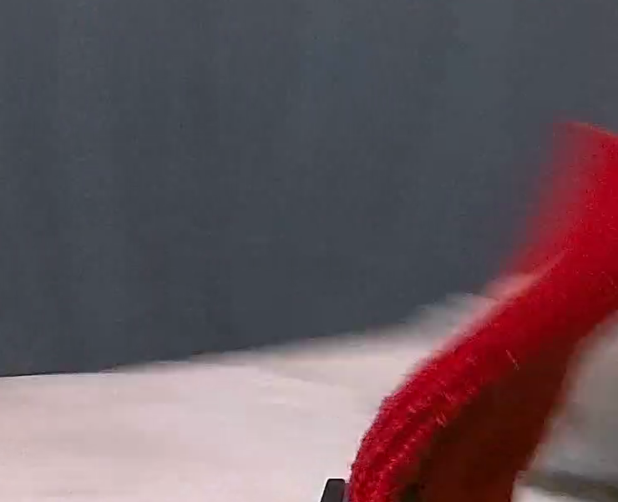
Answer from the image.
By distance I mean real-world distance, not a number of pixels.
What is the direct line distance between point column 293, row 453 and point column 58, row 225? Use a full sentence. The 3D distance between point column 293, row 453 and point column 58, row 225 comes to 0.697 meters.
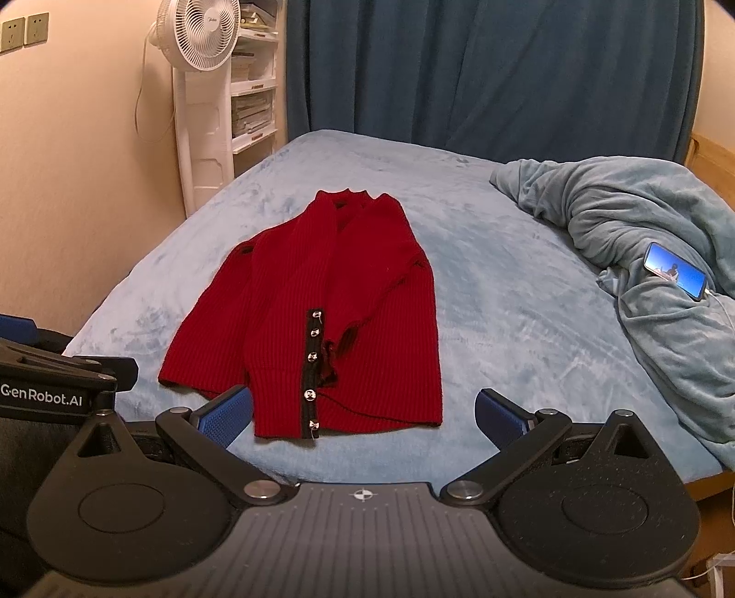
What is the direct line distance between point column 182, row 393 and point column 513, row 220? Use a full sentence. The 3D distance between point column 182, row 393 and point column 513, row 220 comes to 0.935 meters.
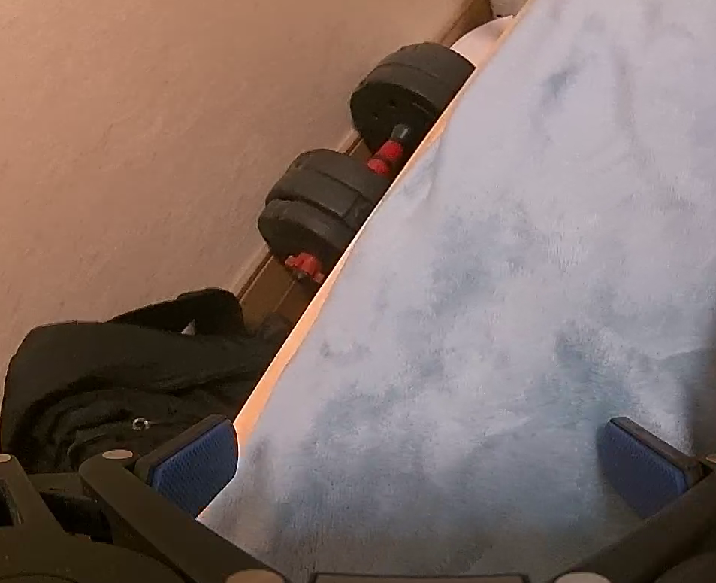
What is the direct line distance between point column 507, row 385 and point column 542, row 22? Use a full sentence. The 3D distance between point column 507, row 385 and point column 542, row 22 comes to 0.219 meters.
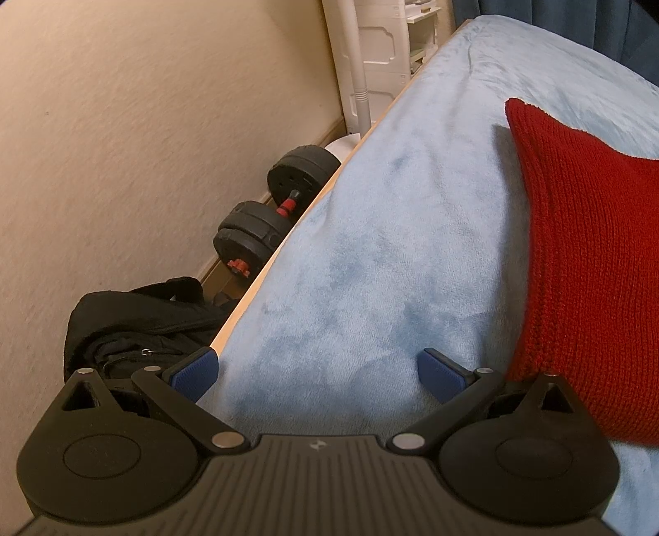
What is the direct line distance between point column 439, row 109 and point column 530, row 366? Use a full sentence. The 3D distance between point column 439, row 109 and point column 530, row 366 comes to 0.308 meters.
